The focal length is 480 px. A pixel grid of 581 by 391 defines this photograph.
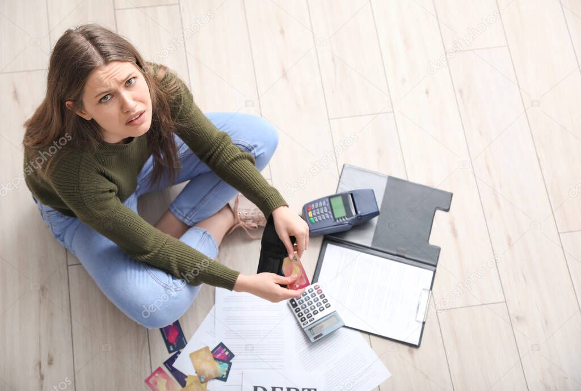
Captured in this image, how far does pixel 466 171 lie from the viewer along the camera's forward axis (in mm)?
1469

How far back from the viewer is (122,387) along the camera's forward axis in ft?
4.19

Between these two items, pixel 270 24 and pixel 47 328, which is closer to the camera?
pixel 47 328

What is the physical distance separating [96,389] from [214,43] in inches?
41.9

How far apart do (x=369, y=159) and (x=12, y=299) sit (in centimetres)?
110

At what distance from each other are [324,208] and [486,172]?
53 cm

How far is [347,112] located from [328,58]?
19 centimetres

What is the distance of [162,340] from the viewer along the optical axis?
4.28ft

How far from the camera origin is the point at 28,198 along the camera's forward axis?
1.39 m

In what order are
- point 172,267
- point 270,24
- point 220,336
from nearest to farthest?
1. point 172,267
2. point 220,336
3. point 270,24

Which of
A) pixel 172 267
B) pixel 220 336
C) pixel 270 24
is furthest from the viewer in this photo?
pixel 270 24

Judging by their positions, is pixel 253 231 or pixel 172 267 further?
pixel 253 231

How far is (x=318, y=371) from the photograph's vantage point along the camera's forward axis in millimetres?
1285

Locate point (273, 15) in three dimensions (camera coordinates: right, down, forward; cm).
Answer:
(-5, -59, 155)

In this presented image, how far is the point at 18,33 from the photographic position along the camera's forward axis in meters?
1.50

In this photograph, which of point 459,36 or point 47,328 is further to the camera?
point 459,36

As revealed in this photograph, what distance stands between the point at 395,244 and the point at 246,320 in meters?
0.48

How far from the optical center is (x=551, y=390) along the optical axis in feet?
4.33

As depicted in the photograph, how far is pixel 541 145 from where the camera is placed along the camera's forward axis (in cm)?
150

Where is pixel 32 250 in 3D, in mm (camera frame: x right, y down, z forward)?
(-733, 156, 1359)

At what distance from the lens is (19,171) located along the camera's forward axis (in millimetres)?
1406

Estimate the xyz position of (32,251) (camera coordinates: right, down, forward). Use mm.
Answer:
(-734, 159, 1358)

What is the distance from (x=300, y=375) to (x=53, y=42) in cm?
125
